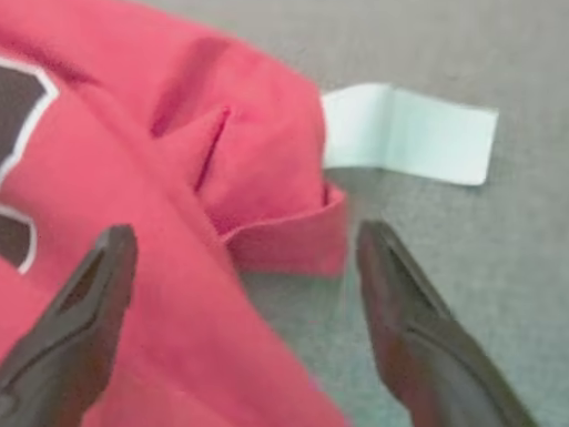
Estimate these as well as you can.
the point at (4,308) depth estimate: 0.119 metres
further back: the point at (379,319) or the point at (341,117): the point at (341,117)
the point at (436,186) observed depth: 0.178 metres
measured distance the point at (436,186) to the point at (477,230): 0.019 metres
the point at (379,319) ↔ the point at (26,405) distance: 0.054 metres
